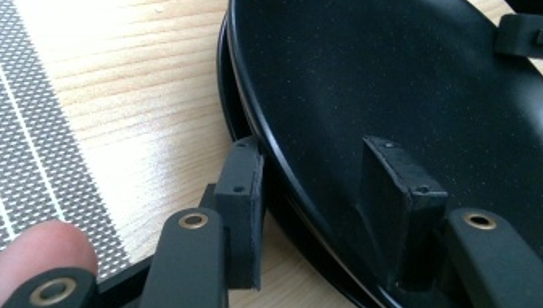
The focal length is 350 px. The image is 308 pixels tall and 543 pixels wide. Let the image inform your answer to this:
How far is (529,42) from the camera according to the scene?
197 millimetres

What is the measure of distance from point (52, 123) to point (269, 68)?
0.079 m

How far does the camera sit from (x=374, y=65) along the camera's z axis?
185 millimetres

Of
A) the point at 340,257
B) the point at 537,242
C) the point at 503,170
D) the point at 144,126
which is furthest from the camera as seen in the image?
the point at 503,170

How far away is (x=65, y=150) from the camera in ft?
0.398

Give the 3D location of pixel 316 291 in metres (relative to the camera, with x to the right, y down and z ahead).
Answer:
(0.018, 0.054, 0.139)

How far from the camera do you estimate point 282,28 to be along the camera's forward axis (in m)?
0.150

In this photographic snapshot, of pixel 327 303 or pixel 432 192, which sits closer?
pixel 432 192

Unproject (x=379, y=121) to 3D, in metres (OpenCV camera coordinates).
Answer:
(0.053, -0.016, 0.170)

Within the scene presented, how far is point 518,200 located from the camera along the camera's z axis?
0.177 m

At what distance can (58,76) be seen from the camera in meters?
0.132

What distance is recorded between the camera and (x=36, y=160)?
0.381 feet

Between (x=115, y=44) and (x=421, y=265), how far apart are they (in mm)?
142

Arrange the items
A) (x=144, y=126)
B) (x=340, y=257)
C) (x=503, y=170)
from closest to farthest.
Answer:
(x=340, y=257) → (x=144, y=126) → (x=503, y=170)

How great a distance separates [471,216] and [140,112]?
120mm

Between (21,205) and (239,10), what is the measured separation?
0.090 metres

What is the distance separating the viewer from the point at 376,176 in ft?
0.285

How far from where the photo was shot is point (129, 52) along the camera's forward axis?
0.492ft

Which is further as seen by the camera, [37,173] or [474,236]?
[37,173]

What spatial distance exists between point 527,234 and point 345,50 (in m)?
0.127

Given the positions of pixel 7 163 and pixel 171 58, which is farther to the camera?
pixel 171 58

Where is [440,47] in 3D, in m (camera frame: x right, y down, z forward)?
(0.104, -0.065, 0.209)

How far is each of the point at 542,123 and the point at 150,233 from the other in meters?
0.223
